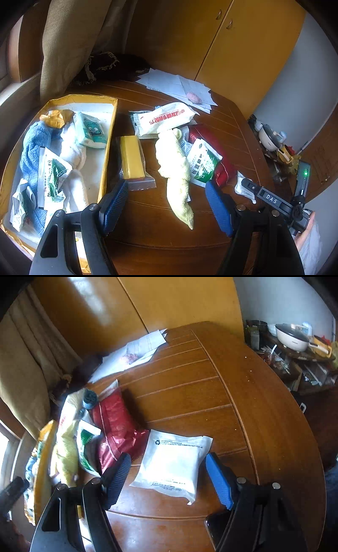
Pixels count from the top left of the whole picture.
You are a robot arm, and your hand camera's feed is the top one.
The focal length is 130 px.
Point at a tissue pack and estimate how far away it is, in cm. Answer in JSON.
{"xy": [91, 131], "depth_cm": 19.4}
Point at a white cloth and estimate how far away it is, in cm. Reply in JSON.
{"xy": [73, 148], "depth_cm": 14.8}
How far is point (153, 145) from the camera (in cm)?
26.3
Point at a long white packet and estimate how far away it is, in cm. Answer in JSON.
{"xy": [167, 118], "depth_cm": 25.4}
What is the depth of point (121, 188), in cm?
10.3
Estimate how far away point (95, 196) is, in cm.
16.1
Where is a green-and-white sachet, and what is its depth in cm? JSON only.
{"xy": [202, 163], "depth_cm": 23.6}
